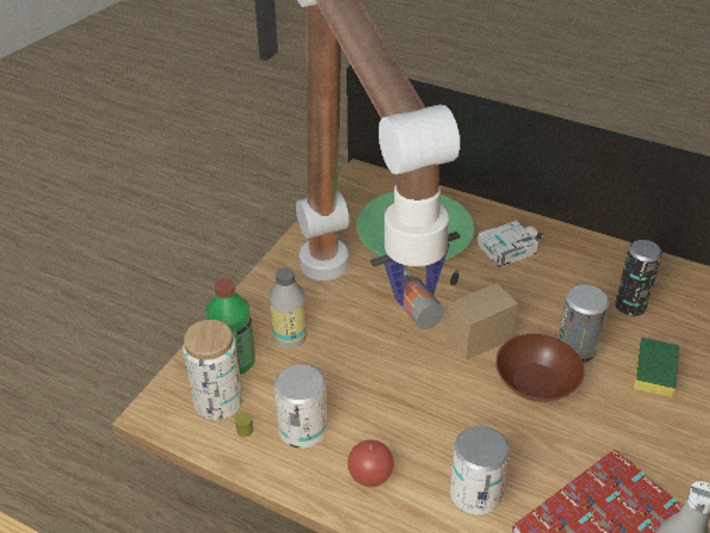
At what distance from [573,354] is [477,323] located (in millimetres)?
160

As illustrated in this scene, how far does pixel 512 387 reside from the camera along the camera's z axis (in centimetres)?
138.2

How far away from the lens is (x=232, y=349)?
131.9 centimetres

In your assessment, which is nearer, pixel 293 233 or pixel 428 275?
pixel 428 275

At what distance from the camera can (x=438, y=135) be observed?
40.61 inches

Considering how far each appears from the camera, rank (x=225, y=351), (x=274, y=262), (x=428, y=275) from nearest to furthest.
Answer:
1. (x=428, y=275)
2. (x=225, y=351)
3. (x=274, y=262)

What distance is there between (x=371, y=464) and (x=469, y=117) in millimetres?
729

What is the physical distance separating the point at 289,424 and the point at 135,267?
147.3 cm

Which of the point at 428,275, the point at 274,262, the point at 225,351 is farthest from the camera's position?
the point at 274,262

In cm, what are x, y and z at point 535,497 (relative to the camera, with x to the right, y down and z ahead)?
(25.4, 32.5, 128.8)

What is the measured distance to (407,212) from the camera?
3.601ft

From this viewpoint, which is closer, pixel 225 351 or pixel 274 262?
pixel 225 351

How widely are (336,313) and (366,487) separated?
353mm

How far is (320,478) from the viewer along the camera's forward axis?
1.312m

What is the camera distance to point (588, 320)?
1398mm

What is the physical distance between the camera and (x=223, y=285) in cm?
136.9

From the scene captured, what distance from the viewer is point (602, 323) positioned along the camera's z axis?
141.7 cm

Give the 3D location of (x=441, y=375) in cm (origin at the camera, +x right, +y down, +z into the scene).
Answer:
(13.8, 17.4, 145.5)

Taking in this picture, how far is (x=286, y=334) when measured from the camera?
4.841 ft

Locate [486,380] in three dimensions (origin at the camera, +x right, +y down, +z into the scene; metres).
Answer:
(0.209, 0.182, 1.446)

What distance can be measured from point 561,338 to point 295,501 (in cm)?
49.9

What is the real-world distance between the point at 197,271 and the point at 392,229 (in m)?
1.614
